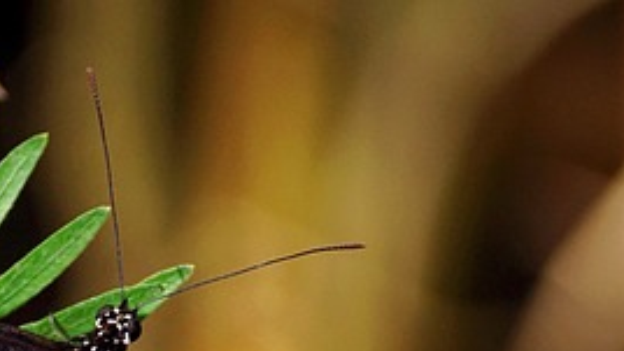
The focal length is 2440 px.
### Ignore everything else; how wide is the green leaflet seen at x=96, y=303?
0.4 centimetres

### what is distance of the green leaflet seen at x=96, y=303 to the camera
A. 12.7 centimetres B. 21.7 centimetres
B.

